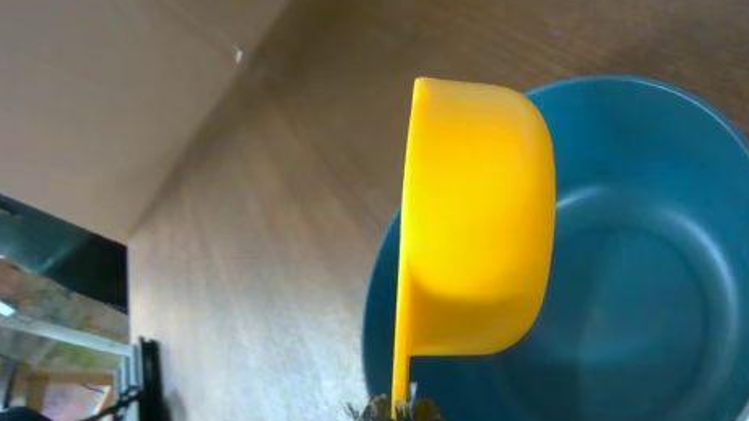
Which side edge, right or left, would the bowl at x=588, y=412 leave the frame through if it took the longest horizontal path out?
left
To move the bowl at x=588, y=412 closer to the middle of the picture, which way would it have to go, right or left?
left
